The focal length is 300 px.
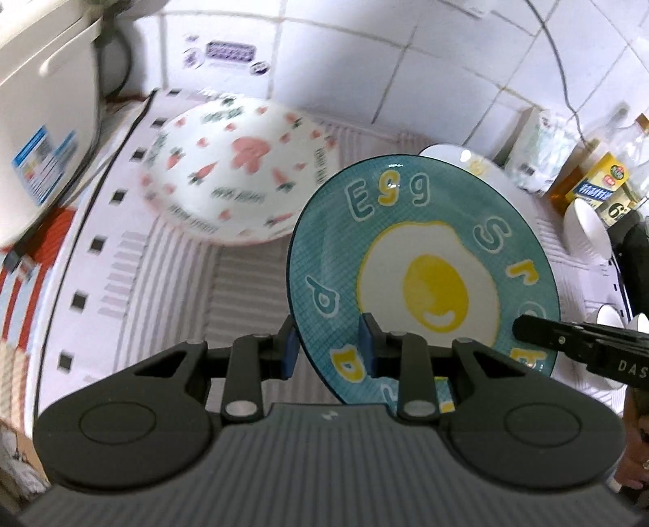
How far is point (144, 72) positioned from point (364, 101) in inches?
12.52

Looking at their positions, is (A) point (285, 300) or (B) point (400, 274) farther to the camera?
(A) point (285, 300)

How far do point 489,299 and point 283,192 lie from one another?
0.213 metres

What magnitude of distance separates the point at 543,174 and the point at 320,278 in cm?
42.4

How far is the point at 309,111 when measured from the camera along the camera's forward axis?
0.372 meters

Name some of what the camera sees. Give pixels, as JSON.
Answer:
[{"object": "white rice cooker", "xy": [40, 122]}, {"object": "yellow box", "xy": [601, 182]}]

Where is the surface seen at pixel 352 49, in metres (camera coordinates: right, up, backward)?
(0.034, 0.257, -0.297)

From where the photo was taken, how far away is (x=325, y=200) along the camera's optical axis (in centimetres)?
17.3

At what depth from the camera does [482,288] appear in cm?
19.3

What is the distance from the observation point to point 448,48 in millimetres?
279

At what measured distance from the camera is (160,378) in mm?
68

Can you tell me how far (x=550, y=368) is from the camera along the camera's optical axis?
0.147 meters

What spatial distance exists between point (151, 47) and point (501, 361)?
1.518 ft

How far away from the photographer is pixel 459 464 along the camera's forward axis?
4.3cm

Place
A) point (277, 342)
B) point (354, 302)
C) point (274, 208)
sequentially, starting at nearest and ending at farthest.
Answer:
point (277, 342) < point (354, 302) < point (274, 208)

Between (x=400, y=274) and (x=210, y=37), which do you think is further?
(x=210, y=37)

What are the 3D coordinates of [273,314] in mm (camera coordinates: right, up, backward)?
(-42, -42, -246)

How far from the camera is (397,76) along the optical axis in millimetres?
328
